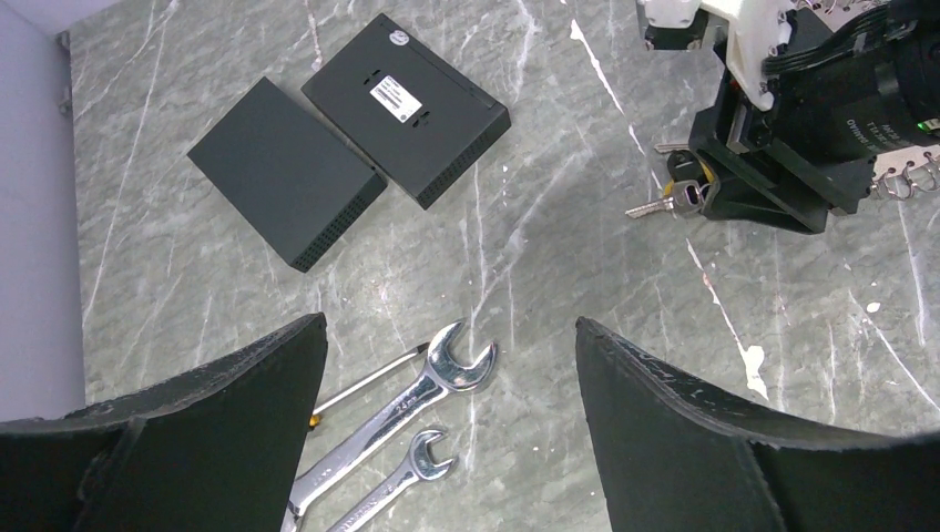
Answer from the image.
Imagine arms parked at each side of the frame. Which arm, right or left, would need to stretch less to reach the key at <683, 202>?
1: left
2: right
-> 2
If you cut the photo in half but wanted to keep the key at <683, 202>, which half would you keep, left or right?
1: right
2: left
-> 1
